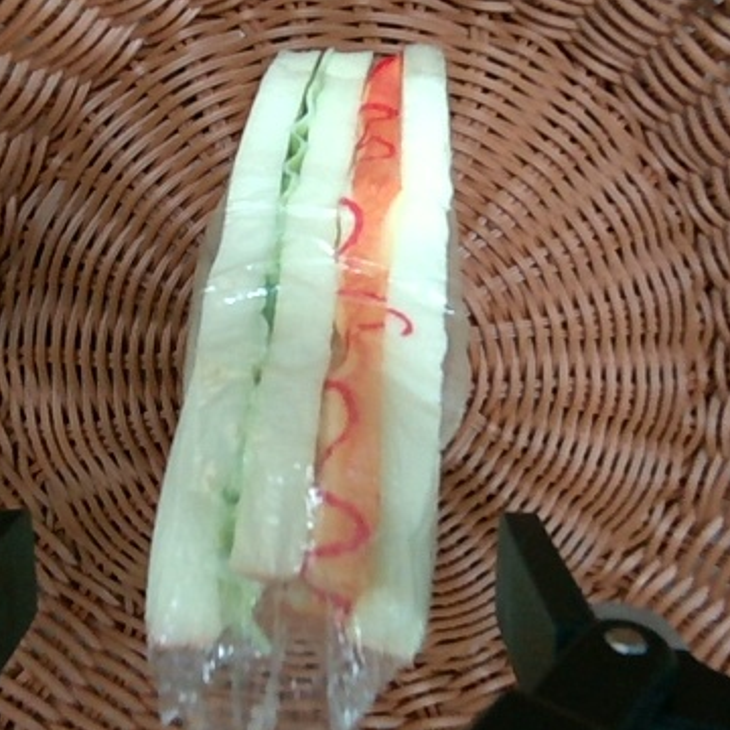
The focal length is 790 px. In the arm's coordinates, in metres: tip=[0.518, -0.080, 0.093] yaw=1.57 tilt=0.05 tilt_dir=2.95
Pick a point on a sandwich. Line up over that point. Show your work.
Sandwich: pixel (307, 406)
Spot straight below the gripper: (271, 525)
Error right in the image ≈ 0.008 m
Error up in the image ≈ 0.031 m
Image right, in the arm's axes = (cos(yaw), sin(yaw)) = (cos(1.57), sin(1.57)) = (0.001, 1.000)
Image up, in the arm's axes = (-sin(yaw), cos(yaw)) = (-1.000, 0.001)
Move = error right · image right + error up · image up = 0.008 · (0.001, 1.000) + 0.031 · (-1.000, 0.001) = (-0.031, 0.008) m
New position = tip + move = (0.518, -0.080) + (-0.031, 0.008) = (0.487, -0.072) m
Length of the move = √((-0.031)² + 0.008²) = 0.032 m
Already lined up (within 0.02 m)? 0.032 ≥ 0.02, so no
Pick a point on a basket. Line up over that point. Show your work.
Basket: pixel (688, 142)
Spot straight below the gripper: (271, 525)
Error right in the image ≈ 0.115 m
Error up in the image ≈ 0.080 m
Image right, in the arm's axes = (cos(yaw), sin(yaw)) = (cos(1.57), sin(1.57)) = (0.001, 1.000)
Image up, in the arm's axes = (-sin(yaw), cos(yaw)) = (-1.000, 0.001)
Move = error right · image right + error up · image up = 0.115 · (0.001, 1.000) + 0.080 · (-1.000, 0.001) = (-0.080, 0.115) m
New position = tip + move = (0.518, -0.080) + (-0.080, 0.115) = (0.438, 0.035) m
Length of the move = √((-0.080)² + 0.115²) = 0.140 m
Already lined up (within 0.02 m)? 0.140 ≥ 0.02, so no
